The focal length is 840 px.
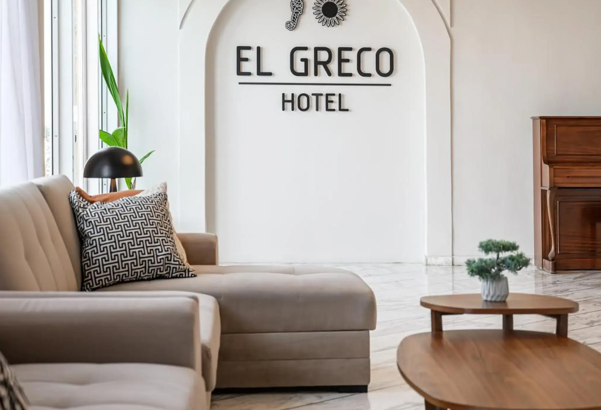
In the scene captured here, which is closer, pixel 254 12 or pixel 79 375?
pixel 79 375

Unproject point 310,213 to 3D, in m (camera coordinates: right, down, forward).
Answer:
(0.08, 0.07, 6.88)

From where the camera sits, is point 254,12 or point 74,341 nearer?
point 74,341

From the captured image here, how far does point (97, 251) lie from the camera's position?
3353mm

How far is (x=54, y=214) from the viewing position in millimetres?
3225

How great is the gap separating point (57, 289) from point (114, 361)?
77cm

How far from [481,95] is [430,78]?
44 cm

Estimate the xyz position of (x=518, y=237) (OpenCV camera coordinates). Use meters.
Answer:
(1.79, 0.26, 6.84)

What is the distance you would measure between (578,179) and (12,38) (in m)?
4.09

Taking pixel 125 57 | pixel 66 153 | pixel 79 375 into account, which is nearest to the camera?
pixel 79 375

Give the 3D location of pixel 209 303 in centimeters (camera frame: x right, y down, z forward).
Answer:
(-33, 36, 307)

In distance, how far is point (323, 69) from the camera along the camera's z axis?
6817 millimetres

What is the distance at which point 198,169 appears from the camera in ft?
22.2

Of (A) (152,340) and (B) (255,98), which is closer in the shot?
(A) (152,340)

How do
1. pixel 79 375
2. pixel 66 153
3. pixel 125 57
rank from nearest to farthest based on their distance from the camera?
1. pixel 79 375
2. pixel 66 153
3. pixel 125 57

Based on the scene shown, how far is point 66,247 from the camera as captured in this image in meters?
3.26

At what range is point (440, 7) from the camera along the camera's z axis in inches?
264

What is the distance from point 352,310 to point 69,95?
10.5 ft

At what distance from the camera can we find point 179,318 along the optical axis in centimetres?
228

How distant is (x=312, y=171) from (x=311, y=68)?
844 mm

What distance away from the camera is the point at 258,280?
333 cm

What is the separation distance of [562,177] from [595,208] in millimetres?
474

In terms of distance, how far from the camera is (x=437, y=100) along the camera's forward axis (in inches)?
266
